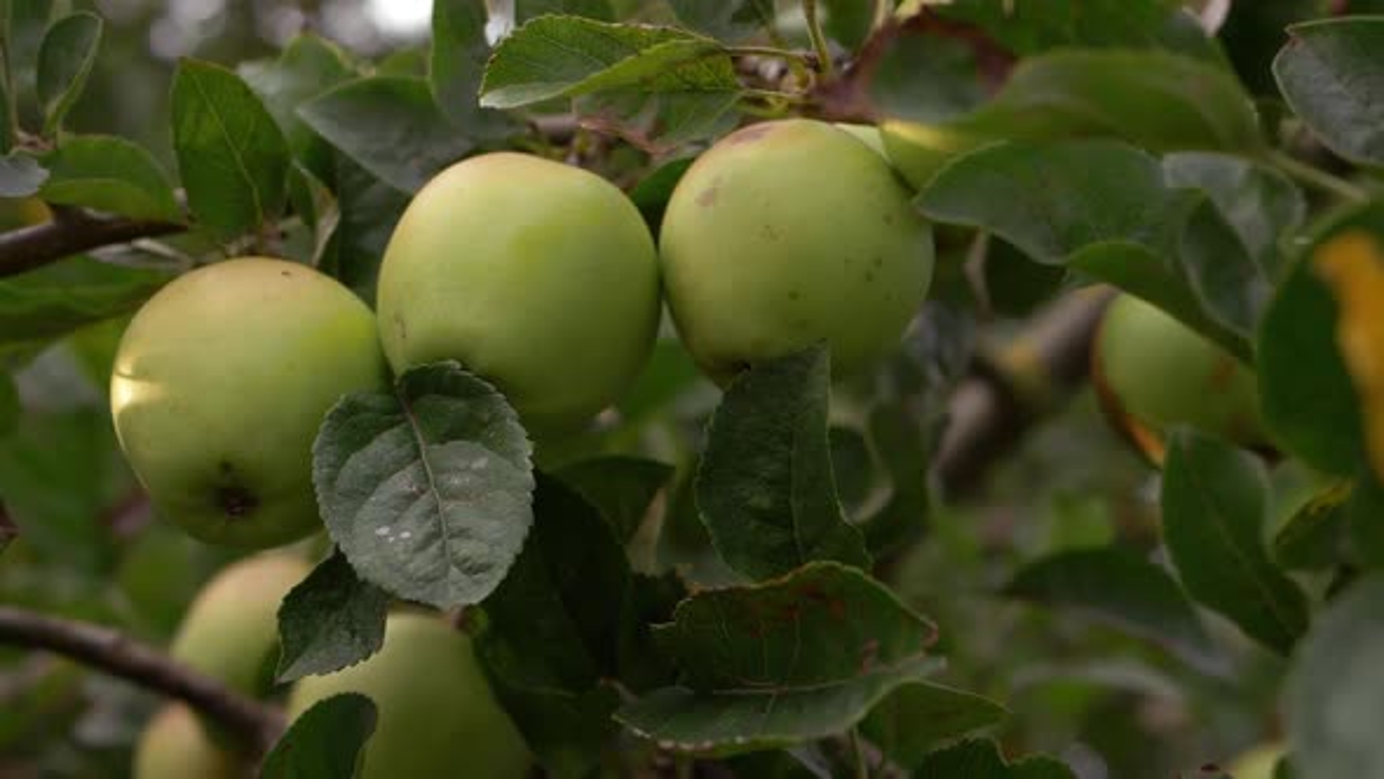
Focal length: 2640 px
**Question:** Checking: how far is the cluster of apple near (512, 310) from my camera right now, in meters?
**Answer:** 0.614 m

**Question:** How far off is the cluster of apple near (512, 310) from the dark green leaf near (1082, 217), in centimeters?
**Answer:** 13.4 cm

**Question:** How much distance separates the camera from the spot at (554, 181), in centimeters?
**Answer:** 63.2 cm

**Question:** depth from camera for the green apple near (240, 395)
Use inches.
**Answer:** 24.6 in

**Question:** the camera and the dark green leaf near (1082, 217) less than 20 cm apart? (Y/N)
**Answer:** N

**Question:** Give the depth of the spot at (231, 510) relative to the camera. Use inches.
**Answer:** 25.2 in

